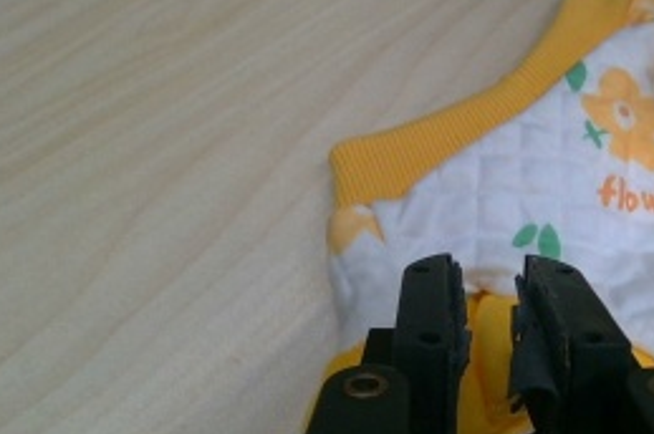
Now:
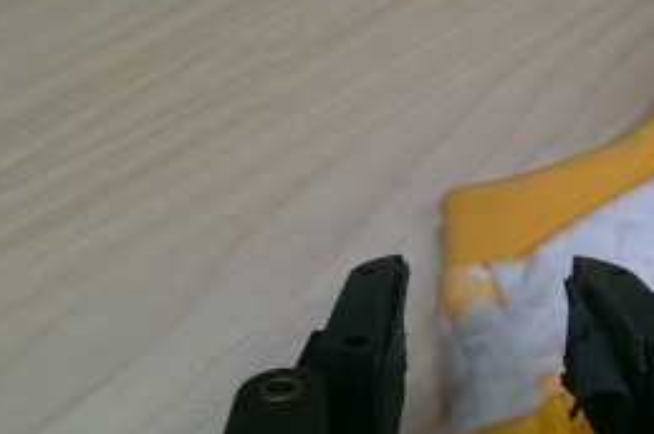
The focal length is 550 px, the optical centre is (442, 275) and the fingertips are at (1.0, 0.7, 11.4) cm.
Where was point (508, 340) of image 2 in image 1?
[387, 265]
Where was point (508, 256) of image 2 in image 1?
[388, 196]
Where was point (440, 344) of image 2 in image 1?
[330, 276]
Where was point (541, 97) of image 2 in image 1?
[423, 60]
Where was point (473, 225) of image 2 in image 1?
[358, 173]
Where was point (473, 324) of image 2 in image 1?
[356, 255]
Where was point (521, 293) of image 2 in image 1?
[398, 226]
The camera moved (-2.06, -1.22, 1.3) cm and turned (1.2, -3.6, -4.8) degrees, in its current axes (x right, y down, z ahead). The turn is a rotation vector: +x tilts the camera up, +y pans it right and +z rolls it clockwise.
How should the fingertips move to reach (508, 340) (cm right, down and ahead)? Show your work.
Match in image 1: (387, 265)
Lens distortion: small
With the camera's turn undone = (387, 265) rotated by (-1.2, 3.6, 4.8) degrees = (422, 273)
Disparity in x = 422 - 508 = -86 px
Pixels from centre = 422 - 442 = -20 px
Depth = (focal length * move right - pixels from centre * move ahead) / disparity = (550 * (-2.06) - (-20) * 1.3) / (-86) = (-1133 - (-26)) / (-86) = -1107 / (-86) = 12.9 cm
Right of the camera = (x - centre x) * depth / focal length = (508 - 442) * 12.9 / 550 = 1.5 cm
Down from the camera = (y - centre y) * depth / focal length = (340 - 275) * 12.9 / 550 = 1.5 cm
From the fingertips = (right, down, depth) - fingertips = (1.5, 1.5, 12.9) - (1.0, 0.7, 11.4) = (0.5, 0.8, 1.5) cm
Would closing now pinch that exact spot? maybe
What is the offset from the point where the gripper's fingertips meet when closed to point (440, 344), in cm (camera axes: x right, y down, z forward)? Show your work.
Match in image 1: (330, 276)
Lens distortion: small
With the camera's turn undone = (330, 276) rotated by (-1.2, 3.6, 4.8) degrees = (365, 280)
Disparity in x = 365 - 440 = -75 px
Pixels from centre = 365 - 442 = -77 px
Depth = (focal length * move right - pixels from centre * move ahead) / disparity = (550 * (-2.06) - (-77) * 1.3) / (-75) = (-1133 - (-100.1)) / (-75) = -1032.9 / (-75) = 13.8 cm
Right of the camera = (x - centre x) * depth / focal length = (440 - 442) * 13.8 / 550 = -0.1 cm
Down from the camera = (y - centre y) * depth / focal length = (344 - 275) * 13.8 / 550 = 1.7 cm
From the fingertips = (right, down, depth) - fingertips = (-0.1, 1.7, 13.8) - (1.0, 0.7, 11.4) = (-1.1, 1.0, 2.4) cm
Would closing now pinch that exact spot? no
